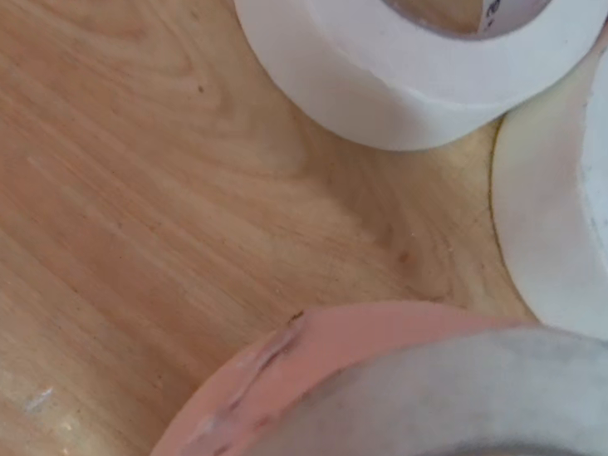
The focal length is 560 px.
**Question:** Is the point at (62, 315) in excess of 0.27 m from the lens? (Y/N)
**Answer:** N

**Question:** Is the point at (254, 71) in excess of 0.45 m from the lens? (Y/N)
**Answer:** N

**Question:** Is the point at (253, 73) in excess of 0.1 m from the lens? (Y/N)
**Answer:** Y

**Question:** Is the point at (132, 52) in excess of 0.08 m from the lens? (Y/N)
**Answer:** Y

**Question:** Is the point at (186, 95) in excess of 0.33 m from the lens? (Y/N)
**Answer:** N

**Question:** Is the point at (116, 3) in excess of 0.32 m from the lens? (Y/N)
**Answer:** N

